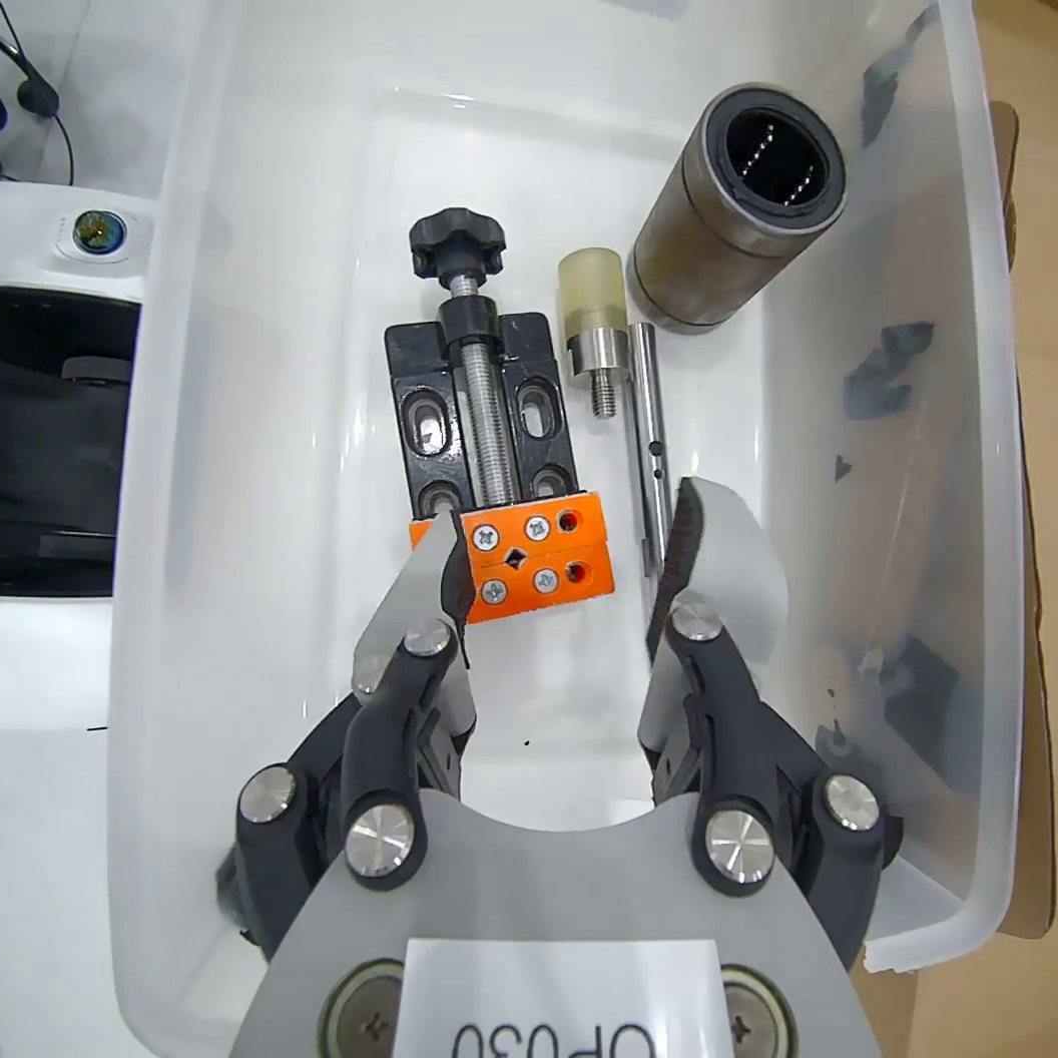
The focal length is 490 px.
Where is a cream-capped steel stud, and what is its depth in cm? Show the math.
Pixel: (594, 322)
Edge pixels: (586, 249), (604, 417)
Span in pixels = sqrt((604 - 586)**2 + (417 - 249)**2) = 169 px
True span ~ 6.3 cm
Distance = focal length * true span / span in pixels = 490 * 6.3 / 169 = 18.3 cm
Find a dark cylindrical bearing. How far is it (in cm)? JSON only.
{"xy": [739, 211], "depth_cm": 13.3}
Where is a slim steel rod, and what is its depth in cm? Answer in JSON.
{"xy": [649, 431], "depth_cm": 19.1}
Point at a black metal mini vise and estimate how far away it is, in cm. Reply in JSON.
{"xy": [489, 422], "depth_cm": 15.6}
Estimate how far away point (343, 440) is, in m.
0.18
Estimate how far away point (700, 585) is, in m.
0.10
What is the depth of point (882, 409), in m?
0.15
